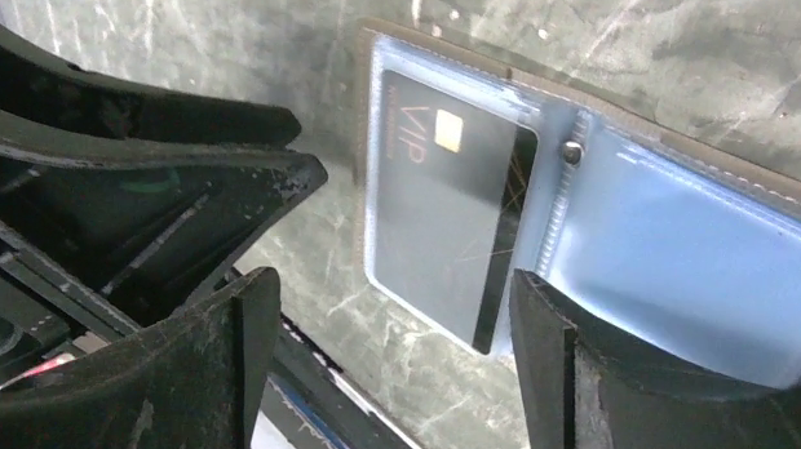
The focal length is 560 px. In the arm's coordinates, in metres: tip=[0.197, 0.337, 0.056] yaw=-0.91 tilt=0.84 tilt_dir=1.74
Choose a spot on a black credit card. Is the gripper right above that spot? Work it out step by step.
Black credit card: at (456, 156)
Spot straight below the gripper: (470, 238)
Offset right in the picture ≈ -0.006 m
Offset up in the picture ≈ 0.025 m
Picture right, in the arm's axes = (cos(yaw), sin(yaw)) = (cos(-0.91), sin(-0.91)) = (0.614, -0.790)
Picture up, in the arm's axes = (-sin(yaw), cos(yaw)) = (0.790, 0.614)
Move = offset right × picture right + offset up × picture up = -0.006 × (0.614, -0.790) + 0.025 × (0.790, 0.614) = (0.016, 0.020) m
Target = tip + move = (0.197, 0.337) + (0.016, 0.020) = (0.213, 0.357) m
Distance to move = √(0.016² + 0.020²) = 0.026 m
Lined up (within 0.02 m)? 0.026 ≥ 0.02, so no
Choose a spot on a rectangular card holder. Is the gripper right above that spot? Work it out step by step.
Rectangular card holder: at (773, 280)
Spot straight below the gripper: (470, 238)
Offset right in the picture ≈ 0.077 m
Offset up in the picture ≈ 0.020 m (measured parallel to the ground, though from here the point appears below the landing spot)
Picture right, in the arm's axes = (cos(yaw), sin(yaw)) = (cos(-0.91), sin(-0.91)) = (0.614, -0.790)
Picture up, in the arm's axes = (-sin(yaw), cos(yaw)) = (0.790, 0.614)
Move = offset right × picture right + offset up × picture up = 0.077 × (0.614, -0.790) + 0.020 × (0.790, 0.614) = (0.063, -0.049) m
Target = tip + move = (0.197, 0.337) + (0.063, -0.049) = (0.260, 0.288) m
Distance to move = √(0.063² + (-0.049)²) = 0.080 m
Lined up (within 0.02 m)? 0.080 ≥ 0.02, so no
